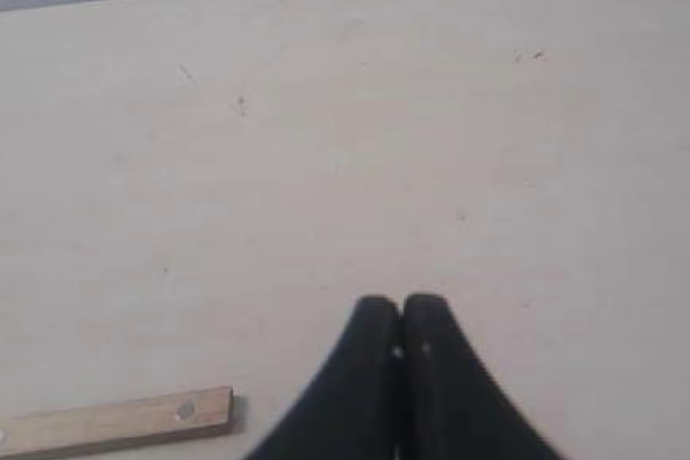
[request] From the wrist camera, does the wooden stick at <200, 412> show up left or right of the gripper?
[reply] Left
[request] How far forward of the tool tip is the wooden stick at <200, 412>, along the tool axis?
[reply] 166 mm
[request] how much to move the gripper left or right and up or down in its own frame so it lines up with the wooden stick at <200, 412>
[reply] Left by 81 mm, then down by 143 mm
